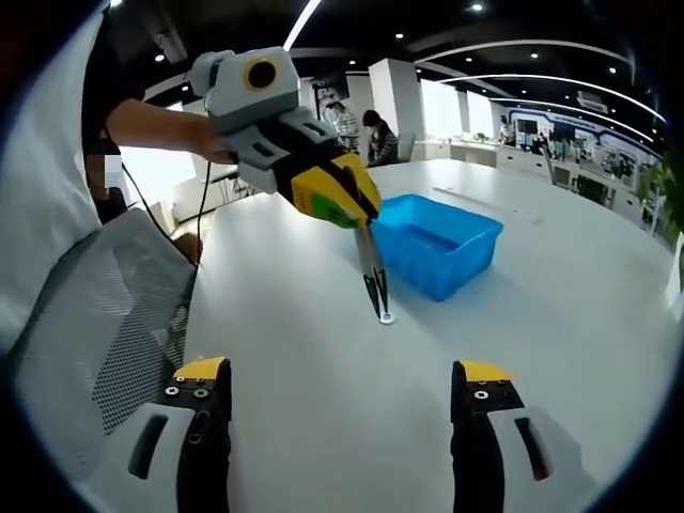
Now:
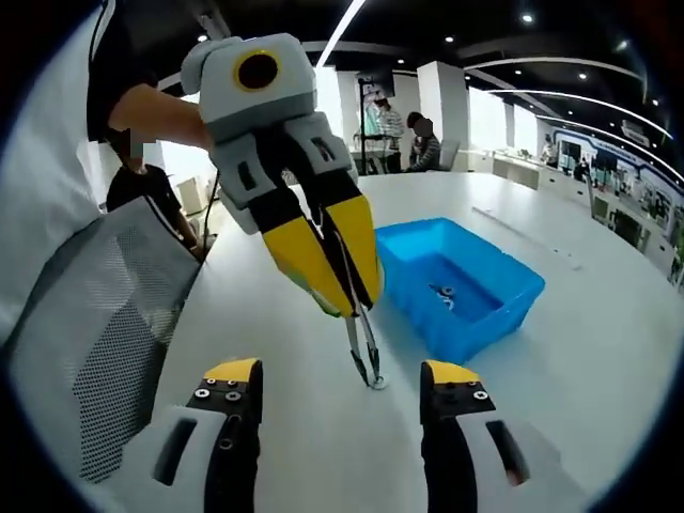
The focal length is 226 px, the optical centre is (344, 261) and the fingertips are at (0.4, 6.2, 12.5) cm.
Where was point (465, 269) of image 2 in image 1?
[435, 232]
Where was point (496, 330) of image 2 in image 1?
[470, 262]
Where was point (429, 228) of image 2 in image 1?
[399, 204]
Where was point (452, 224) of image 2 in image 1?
[419, 198]
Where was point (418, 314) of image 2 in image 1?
[405, 263]
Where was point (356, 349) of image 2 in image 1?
[368, 271]
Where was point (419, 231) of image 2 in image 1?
[391, 207]
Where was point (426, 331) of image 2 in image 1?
[414, 273]
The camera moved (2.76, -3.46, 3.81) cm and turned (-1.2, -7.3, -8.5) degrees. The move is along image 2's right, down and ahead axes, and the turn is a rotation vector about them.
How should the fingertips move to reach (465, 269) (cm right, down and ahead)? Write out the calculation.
In image 1: (435, 232)
Lens distortion: too large to triangulate
Depth ~ 24.9 cm
Right of the camera ~ 14.9 cm
Down from the camera ~ 1.0 cm
From the fingertips = (right, down, depth) - fingertips = (14.9, 1.0, 24.9) - (0.4, 6.2, 12.5) = (14.5, -5.2, 12.4) cm
Between the fingers? no
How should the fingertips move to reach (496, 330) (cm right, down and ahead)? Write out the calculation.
In image 1: (470, 262)
Lens distortion: too large to triangulate
Depth ~ 14.0 cm
Right of the camera ~ 11.8 cm
Down from the camera ~ 5.4 cm
From the fingertips = (right, down, depth) - fingertips = (11.8, 5.4, 14.0) - (0.4, 6.2, 12.5) = (11.4, -0.8, 1.5) cm
Between the fingers? no
